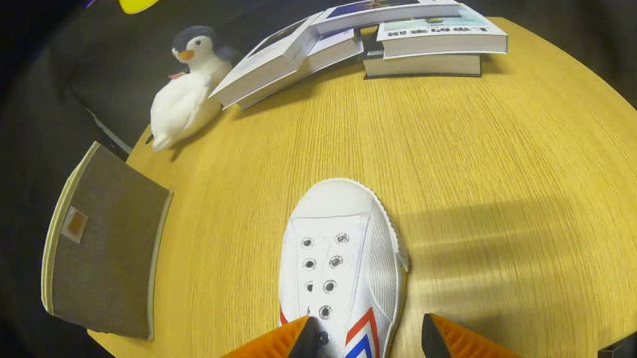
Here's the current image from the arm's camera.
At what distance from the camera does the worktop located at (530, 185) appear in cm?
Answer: 16.0
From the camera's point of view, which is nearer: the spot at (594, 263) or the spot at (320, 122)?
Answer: spot at (594, 263)
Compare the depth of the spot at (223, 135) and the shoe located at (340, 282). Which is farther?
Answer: spot at (223, 135)
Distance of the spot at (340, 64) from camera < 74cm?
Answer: yes
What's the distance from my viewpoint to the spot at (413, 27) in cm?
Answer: 28.8
